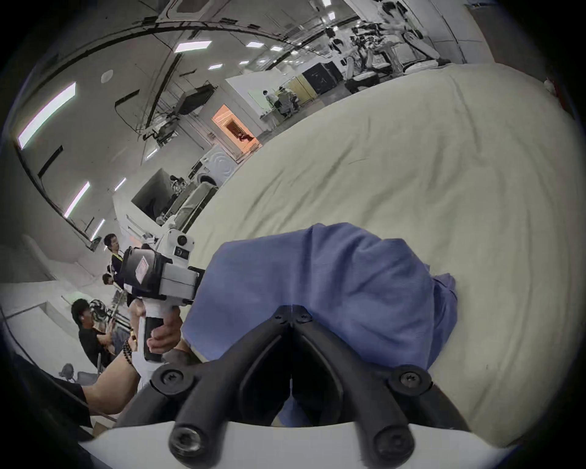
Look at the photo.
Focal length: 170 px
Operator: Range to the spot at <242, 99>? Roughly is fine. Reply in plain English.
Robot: The spot at <242, 99> sits 5.2 m from the camera.
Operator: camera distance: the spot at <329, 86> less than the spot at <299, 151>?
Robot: Nope
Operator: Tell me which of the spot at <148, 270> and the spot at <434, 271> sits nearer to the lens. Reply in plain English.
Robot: Of the spot at <148, 270> and the spot at <434, 271>, the camera is closer to the spot at <434, 271>.
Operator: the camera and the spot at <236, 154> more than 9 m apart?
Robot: Nope
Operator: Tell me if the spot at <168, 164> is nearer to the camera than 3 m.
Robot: Nope
